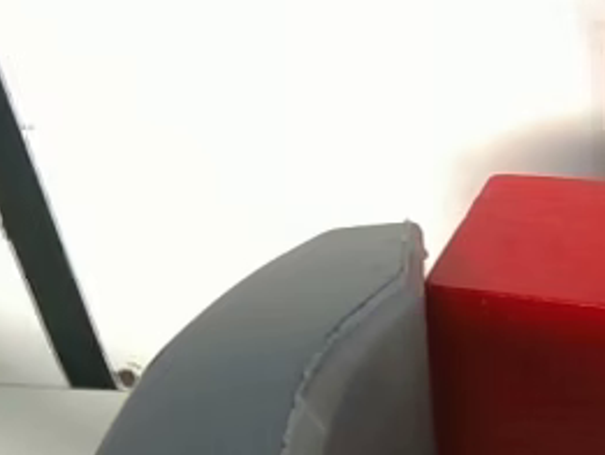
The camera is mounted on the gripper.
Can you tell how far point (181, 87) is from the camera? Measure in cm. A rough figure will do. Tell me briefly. Roughly 26 cm from the viewpoint.
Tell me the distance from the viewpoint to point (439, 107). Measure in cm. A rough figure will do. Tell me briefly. It's 23 cm away.
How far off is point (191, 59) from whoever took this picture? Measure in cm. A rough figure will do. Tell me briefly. It's 25 cm away.
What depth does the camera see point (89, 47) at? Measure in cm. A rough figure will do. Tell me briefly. 26 cm or so.
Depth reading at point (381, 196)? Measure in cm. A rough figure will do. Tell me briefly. Approximately 25 cm.
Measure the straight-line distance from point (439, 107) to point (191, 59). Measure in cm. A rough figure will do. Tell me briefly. About 7 cm apart.
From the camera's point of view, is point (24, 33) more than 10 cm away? yep
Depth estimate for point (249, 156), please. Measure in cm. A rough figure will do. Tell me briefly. Somewhere near 26 cm.
